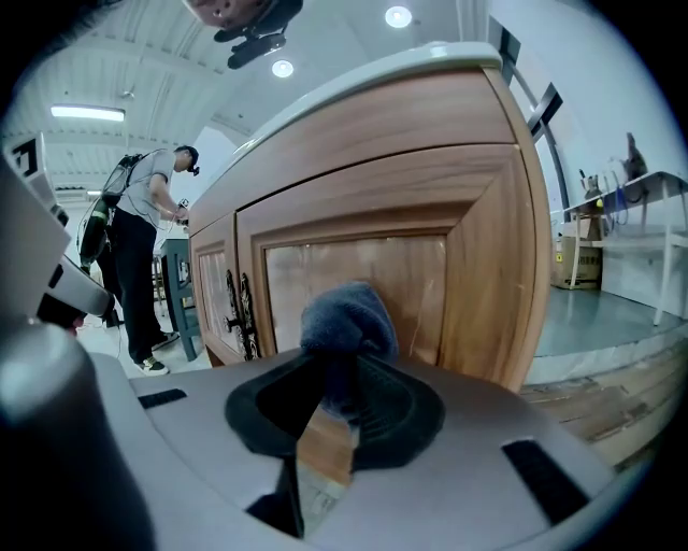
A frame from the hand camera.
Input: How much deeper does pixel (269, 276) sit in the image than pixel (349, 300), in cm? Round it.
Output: 6
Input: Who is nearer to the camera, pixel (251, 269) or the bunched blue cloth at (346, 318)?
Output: bunched blue cloth at (346, 318)
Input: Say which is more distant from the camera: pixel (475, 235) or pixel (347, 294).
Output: pixel (347, 294)
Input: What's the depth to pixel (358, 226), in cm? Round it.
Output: 11
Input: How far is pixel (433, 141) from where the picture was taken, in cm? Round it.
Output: 7
